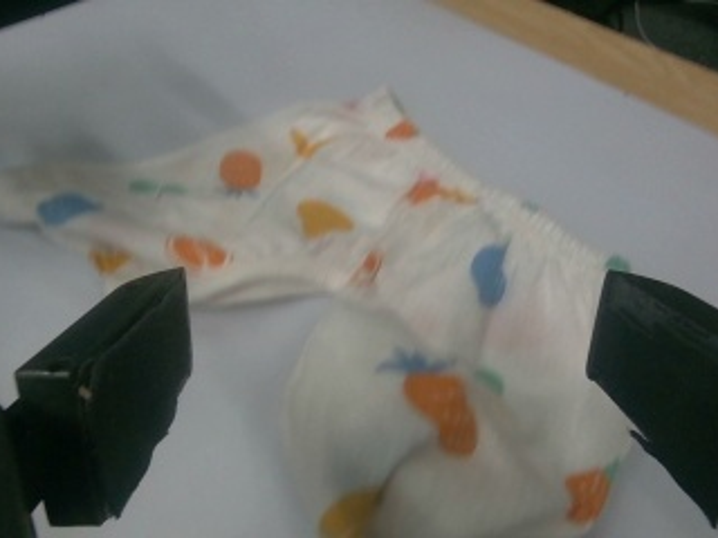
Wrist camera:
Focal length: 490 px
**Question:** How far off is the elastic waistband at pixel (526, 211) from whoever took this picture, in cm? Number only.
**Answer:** 25.1

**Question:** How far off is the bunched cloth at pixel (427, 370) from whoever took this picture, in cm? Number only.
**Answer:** 16.6

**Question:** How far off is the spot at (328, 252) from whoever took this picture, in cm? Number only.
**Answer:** 23.9

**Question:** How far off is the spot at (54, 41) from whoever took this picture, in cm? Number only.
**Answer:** 38.6

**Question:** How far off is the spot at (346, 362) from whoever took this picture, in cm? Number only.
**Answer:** 16.7

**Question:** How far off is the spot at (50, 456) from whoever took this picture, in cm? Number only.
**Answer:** 5.7

